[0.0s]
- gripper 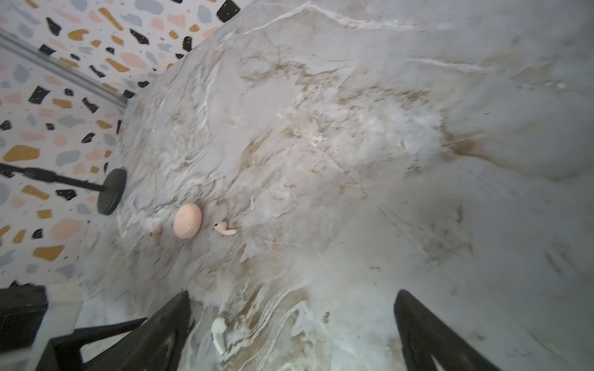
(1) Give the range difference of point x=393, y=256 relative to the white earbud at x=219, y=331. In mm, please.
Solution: -61 mm.
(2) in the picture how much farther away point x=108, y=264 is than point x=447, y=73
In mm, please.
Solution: 261 mm.
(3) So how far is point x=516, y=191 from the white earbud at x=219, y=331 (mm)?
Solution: 286 mm.
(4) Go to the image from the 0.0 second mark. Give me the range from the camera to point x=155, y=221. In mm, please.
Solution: 385 mm.
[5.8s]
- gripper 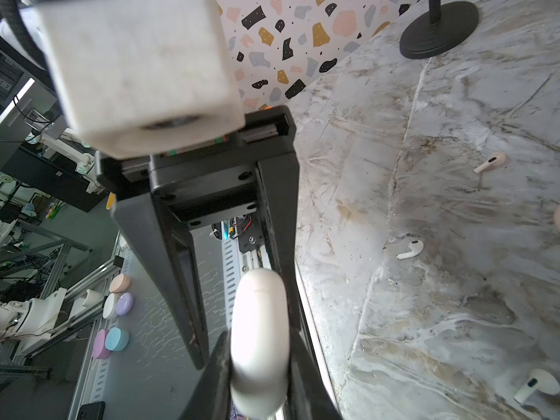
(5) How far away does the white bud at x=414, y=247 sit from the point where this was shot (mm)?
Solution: 304 mm.
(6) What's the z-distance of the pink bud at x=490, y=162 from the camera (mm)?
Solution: 306 mm.
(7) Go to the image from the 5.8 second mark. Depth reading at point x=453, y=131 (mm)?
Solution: 357 mm.
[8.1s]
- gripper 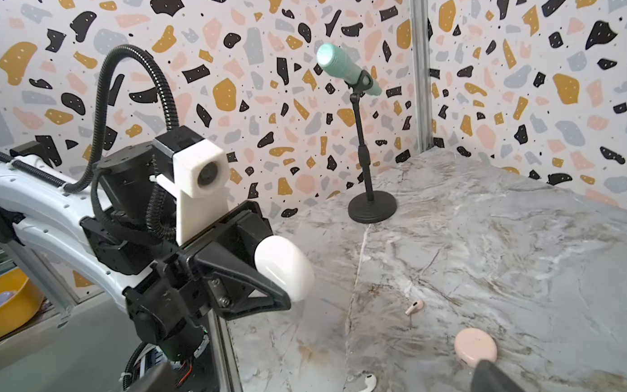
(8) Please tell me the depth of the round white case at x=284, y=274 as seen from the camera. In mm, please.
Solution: 210 mm.
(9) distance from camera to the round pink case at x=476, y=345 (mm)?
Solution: 376 mm.
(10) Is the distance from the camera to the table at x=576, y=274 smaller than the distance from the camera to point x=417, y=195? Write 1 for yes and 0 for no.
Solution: 1
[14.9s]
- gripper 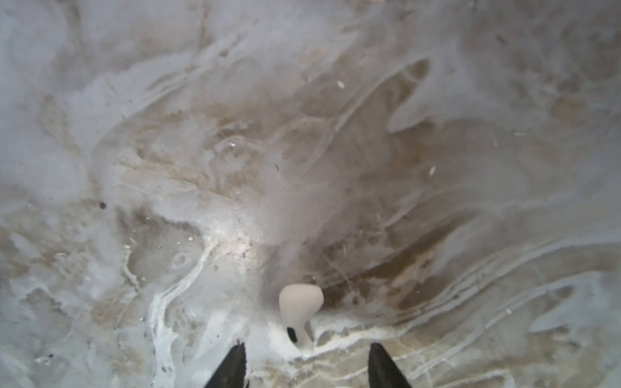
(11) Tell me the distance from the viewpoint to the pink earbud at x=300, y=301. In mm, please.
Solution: 101 mm.
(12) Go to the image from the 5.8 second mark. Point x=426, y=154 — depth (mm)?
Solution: 361 mm.
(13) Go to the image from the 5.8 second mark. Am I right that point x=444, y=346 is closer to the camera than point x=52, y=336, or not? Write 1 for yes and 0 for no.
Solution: 1
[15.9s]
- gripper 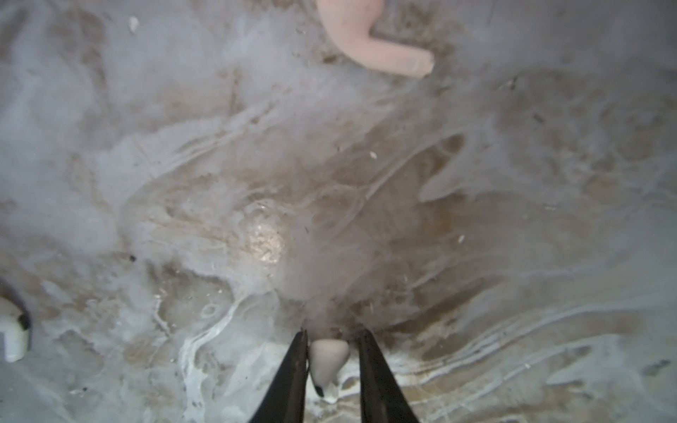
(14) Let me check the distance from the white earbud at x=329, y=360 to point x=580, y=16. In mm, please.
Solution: 124 mm.
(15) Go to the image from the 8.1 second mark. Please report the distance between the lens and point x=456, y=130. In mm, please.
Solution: 854 mm.
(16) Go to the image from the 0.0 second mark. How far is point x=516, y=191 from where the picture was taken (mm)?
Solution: 138 mm.
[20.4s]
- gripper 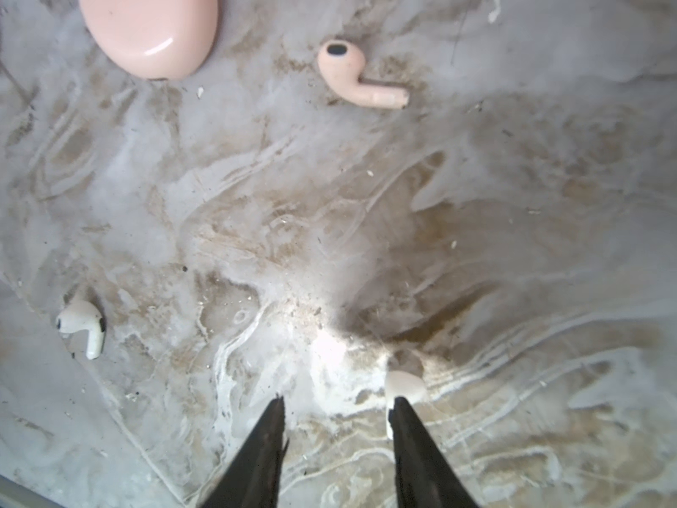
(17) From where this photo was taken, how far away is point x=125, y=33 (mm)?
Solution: 98 mm.
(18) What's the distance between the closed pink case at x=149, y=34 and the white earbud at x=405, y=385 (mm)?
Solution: 157 mm.
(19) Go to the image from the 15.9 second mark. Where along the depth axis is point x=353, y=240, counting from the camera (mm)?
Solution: 83 mm.
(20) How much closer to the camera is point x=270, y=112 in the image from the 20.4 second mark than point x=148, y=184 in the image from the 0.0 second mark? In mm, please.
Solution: 331 mm.
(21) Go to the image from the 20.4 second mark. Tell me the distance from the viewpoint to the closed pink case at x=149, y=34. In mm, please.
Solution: 97 mm.
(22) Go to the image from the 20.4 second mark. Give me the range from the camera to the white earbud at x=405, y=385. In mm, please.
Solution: 124 mm.
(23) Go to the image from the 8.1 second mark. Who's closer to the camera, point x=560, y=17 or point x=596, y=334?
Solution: Point x=596, y=334.
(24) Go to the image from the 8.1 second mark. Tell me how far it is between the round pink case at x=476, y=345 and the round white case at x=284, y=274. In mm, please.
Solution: 310 mm.
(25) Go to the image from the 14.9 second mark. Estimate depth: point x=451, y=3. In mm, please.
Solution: 79 mm.
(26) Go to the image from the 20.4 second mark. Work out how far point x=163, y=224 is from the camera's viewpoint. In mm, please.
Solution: 133 mm.
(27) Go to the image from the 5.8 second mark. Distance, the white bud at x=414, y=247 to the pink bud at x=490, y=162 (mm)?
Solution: 131 mm.
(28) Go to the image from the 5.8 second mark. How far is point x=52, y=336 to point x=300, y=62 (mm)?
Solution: 1013 mm.
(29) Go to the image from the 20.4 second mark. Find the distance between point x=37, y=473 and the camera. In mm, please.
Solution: 201 mm.
